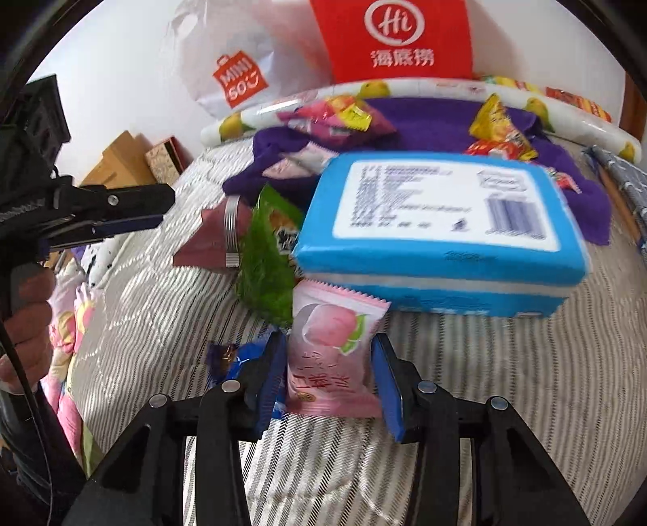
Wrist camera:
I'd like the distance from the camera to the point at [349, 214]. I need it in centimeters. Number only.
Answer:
12.1
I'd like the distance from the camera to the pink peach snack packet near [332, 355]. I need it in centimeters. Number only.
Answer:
10.3
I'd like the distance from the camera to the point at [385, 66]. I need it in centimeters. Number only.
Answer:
27.6
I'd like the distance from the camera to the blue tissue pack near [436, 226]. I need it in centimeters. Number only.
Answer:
10.4
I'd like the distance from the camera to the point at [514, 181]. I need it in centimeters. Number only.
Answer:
10.6
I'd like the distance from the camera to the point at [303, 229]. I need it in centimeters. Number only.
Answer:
12.5
